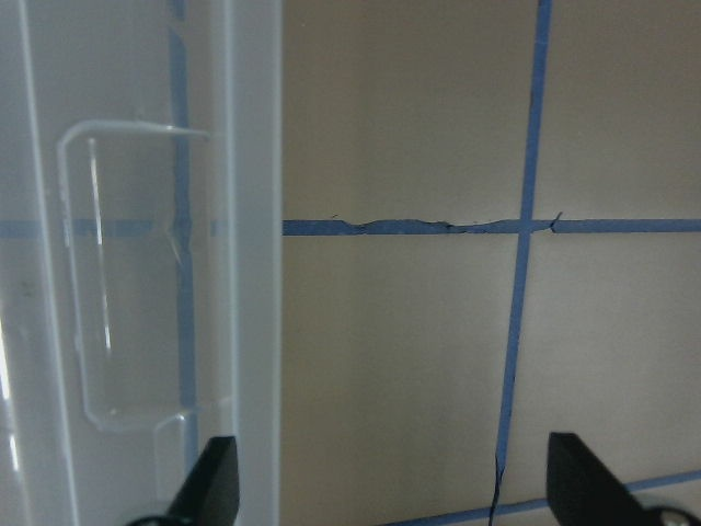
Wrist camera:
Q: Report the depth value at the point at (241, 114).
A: about 31.4 centimetres
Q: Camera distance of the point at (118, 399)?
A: about 33.0 centimetres
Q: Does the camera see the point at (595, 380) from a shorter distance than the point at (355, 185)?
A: no
